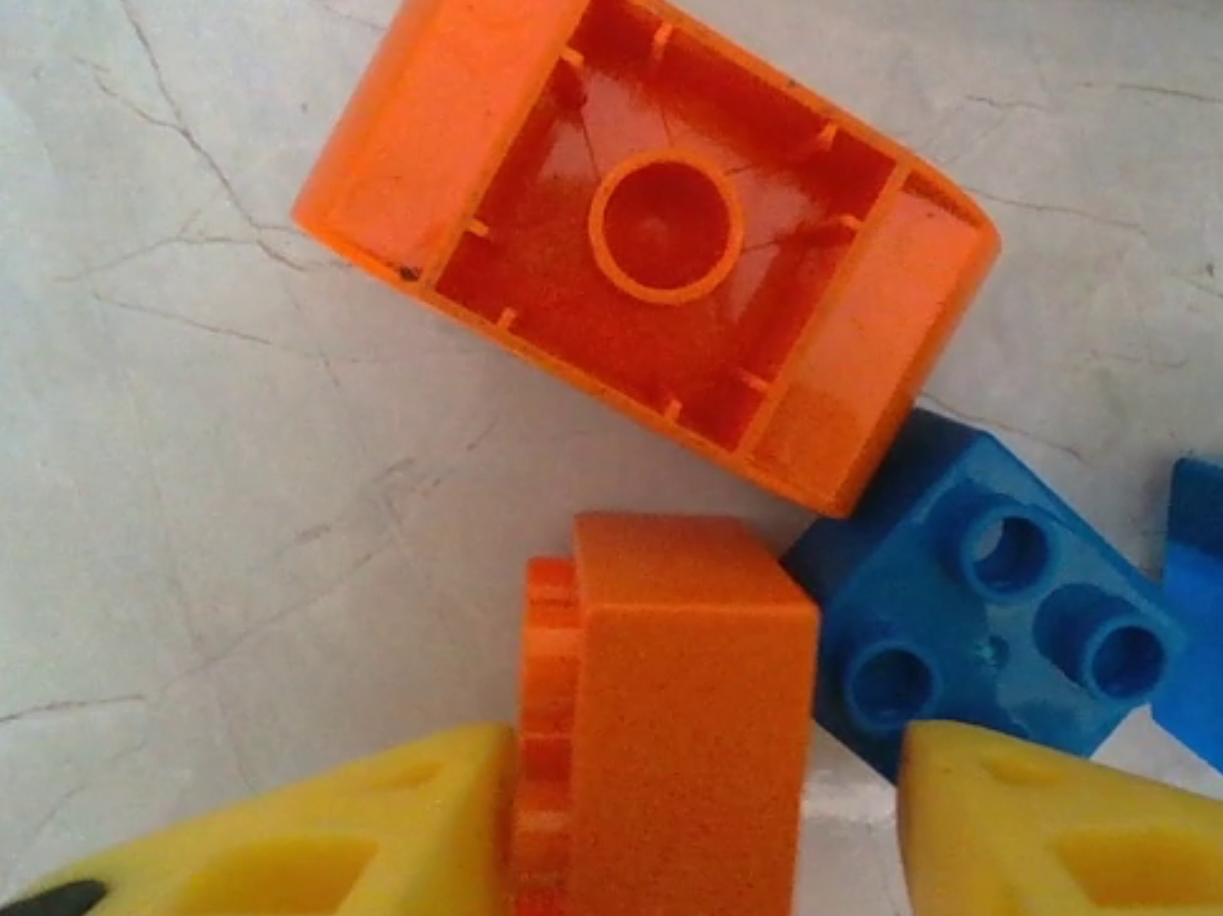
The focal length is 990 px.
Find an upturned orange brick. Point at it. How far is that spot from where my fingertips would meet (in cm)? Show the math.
Where the fingertips would meet: pixel (708, 774), depth ~ 9.3 cm
Upturned orange brick: pixel (653, 247), depth ~ 8.8 cm
Ahead = object depth - fingertip depth = 8.8 - 9.3 = -0.5 cm
Right of the fingertips ~ -0.5 cm
Down from the fingertips ~ -4.9 cm
Straight-line distance = sqrt(ahead**2 + right**2 + down**2) = sqrt((-0.5)**2 + (-0.5)**2 + (-4.9)**2) = 5.0 cm
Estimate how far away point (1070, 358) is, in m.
0.113
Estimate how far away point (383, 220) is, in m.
0.083
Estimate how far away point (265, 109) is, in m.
0.100
